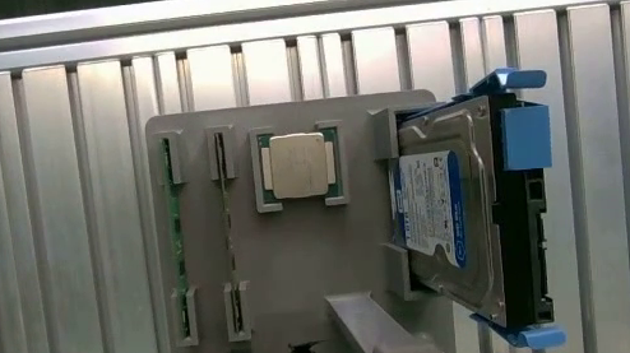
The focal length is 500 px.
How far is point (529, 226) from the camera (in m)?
0.213
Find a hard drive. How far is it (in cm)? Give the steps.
Pixel: (468, 195)
Opposite edges: (469, 98), (472, 310)
Apparent span = sqrt((472 - 469)^2 + (310 - 98)^2) = 212 px
Real span ≈ 10.2 cm
Depth = focal length * real span / apparent span = 500 * 10.2 / 212 = 24.1 cm
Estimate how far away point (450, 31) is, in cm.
36.8
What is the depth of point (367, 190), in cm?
36.0
